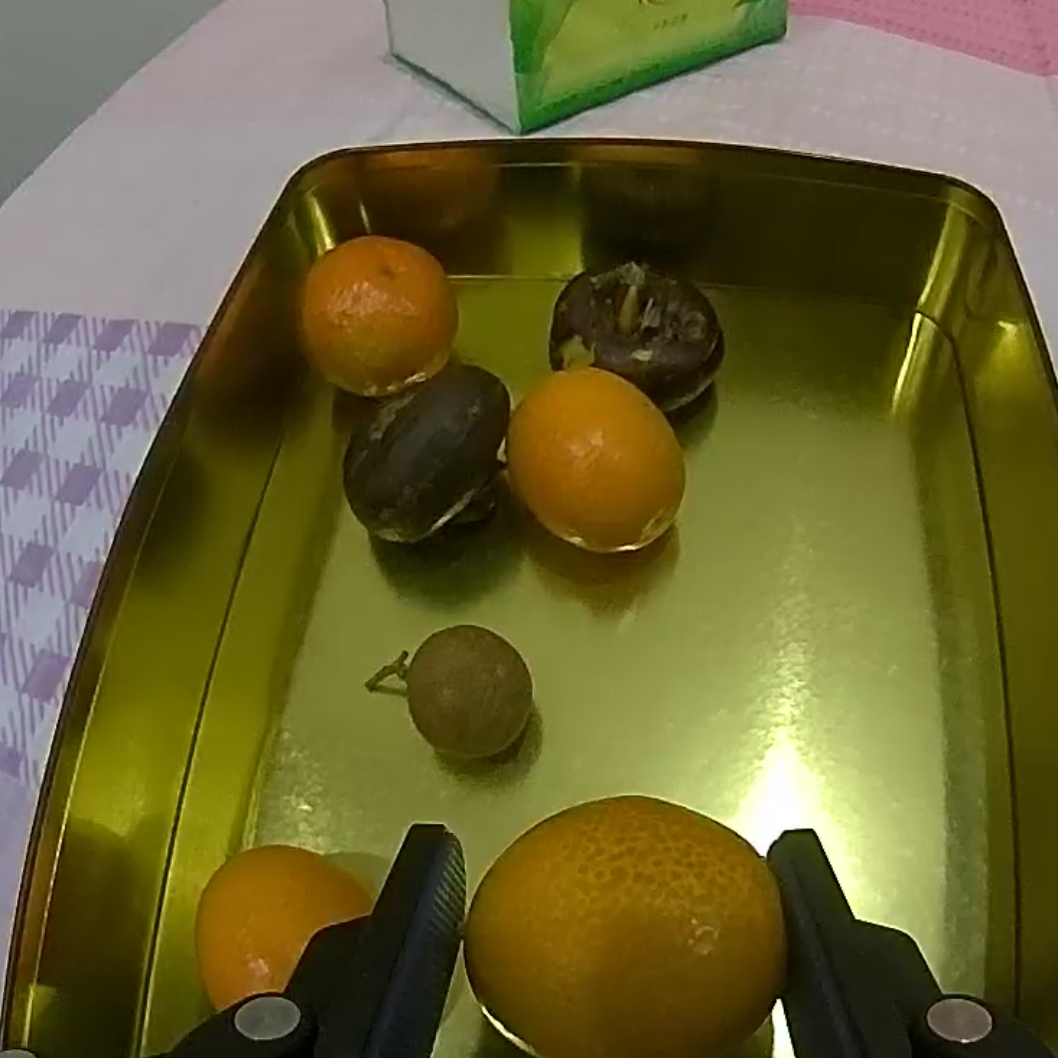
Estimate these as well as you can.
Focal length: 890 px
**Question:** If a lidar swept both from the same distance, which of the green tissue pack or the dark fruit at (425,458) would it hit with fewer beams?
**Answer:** The dark fruit

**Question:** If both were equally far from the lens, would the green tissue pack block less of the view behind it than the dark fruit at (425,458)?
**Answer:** No

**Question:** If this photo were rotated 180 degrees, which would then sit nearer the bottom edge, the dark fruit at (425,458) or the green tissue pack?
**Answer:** The green tissue pack

